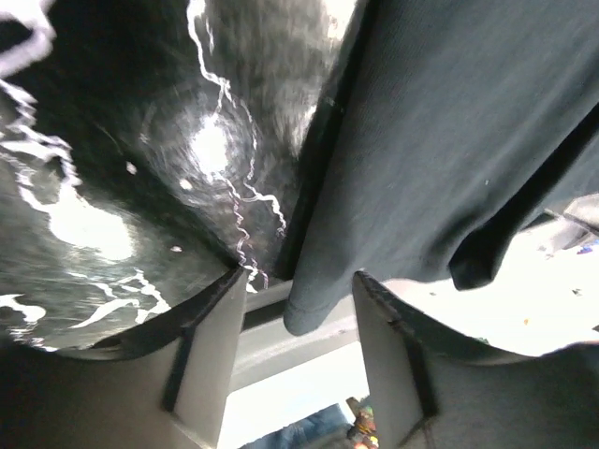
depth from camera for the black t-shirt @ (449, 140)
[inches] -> 5.1 inches
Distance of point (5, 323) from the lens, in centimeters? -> 11.5 centimeters
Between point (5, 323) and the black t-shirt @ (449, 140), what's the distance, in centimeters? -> 16.0 centimeters
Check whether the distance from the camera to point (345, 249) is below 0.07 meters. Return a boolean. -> False
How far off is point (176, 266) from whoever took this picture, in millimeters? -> 128 millimeters
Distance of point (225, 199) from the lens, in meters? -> 0.110 meters
